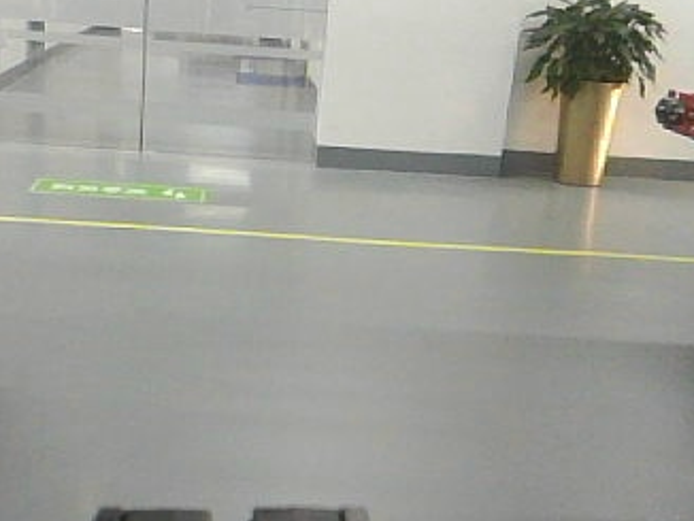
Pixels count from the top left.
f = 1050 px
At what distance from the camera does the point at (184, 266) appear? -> 3.47 m
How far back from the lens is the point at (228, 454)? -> 2.20 m
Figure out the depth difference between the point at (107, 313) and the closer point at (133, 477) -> 0.90 m
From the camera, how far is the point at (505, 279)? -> 3.69 m
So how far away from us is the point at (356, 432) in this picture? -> 2.37 m
